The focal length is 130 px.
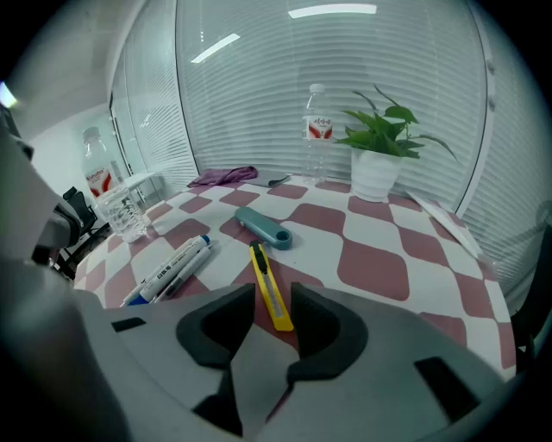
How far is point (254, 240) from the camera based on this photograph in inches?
6.31

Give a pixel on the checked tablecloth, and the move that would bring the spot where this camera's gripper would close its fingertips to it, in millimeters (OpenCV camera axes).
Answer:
[379,268], offset (124, 3, 10)

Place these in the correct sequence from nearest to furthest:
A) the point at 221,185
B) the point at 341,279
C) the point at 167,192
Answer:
the point at 341,279 < the point at 221,185 < the point at 167,192

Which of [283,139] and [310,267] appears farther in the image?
[283,139]

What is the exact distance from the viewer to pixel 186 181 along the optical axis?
2.447 feet

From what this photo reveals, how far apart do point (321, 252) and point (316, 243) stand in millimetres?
16

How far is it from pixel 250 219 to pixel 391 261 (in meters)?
0.190

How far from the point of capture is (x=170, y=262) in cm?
12.6

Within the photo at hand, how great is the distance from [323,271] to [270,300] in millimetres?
62

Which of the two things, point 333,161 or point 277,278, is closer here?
point 277,278

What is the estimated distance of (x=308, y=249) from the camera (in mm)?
152

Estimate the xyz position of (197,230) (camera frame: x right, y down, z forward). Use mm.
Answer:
(-129, 21, 199)

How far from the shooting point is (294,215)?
213mm

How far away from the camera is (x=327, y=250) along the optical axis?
0.148 metres

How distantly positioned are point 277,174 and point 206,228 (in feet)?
0.869

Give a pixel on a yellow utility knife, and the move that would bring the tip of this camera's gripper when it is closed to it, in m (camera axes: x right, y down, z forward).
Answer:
(269,294), offset (0.002, 0.016, 0.001)

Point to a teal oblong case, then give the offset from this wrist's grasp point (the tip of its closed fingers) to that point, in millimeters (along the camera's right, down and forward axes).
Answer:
(263, 227), offset (-8, -41, 61)

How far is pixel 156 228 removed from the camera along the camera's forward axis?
0.703 ft

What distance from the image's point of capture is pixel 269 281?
0.397 ft

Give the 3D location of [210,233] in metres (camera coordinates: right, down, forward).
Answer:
(-0.101, 0.024, 0.192)
